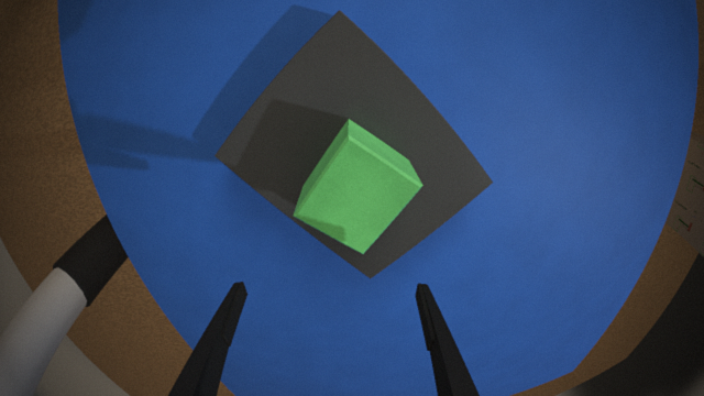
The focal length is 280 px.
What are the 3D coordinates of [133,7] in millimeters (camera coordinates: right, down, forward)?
(-172, -150, 135)

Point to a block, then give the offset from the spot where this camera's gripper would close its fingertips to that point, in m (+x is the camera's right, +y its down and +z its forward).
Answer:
(356, 188), offset (0.013, -0.047, 0.012)

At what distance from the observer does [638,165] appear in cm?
19.7

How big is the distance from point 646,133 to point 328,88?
1.119 ft

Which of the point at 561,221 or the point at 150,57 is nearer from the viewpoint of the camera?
the point at 150,57

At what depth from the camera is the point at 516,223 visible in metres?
0.227

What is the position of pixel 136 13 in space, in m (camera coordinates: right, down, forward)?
(-0.168, -0.144, 0.138)

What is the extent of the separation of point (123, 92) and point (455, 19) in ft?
0.862

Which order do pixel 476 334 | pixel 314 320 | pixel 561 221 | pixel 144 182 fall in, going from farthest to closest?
pixel 476 334
pixel 314 320
pixel 561 221
pixel 144 182

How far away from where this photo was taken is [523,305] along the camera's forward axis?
285mm

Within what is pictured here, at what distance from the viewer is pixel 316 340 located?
0.988 ft

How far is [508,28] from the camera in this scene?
0.152 metres

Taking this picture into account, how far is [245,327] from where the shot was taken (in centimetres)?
29.2

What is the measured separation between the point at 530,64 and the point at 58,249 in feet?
9.301

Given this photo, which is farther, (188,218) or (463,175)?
(188,218)

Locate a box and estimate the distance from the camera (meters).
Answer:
[373, 102], 0.153 meters

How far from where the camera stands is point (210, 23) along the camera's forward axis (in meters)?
0.150

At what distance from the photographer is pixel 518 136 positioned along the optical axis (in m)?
0.190

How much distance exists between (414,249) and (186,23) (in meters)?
0.258
